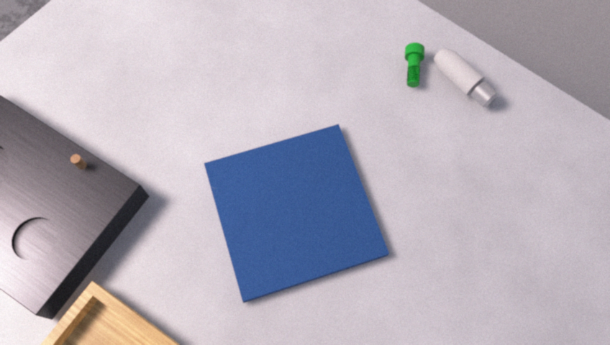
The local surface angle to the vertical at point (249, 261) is 90 degrees.
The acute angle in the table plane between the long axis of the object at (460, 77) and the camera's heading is 42 degrees.
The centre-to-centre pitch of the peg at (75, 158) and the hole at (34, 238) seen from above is 5 cm.
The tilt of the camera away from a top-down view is 22 degrees.
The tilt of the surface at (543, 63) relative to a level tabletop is 90 degrees.
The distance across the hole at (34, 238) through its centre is 2 cm.
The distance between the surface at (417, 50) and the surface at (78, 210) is 22 cm.
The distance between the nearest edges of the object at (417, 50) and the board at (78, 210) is 17 cm.
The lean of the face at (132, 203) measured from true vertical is 0 degrees.
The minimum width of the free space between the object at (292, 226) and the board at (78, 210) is 4 cm.
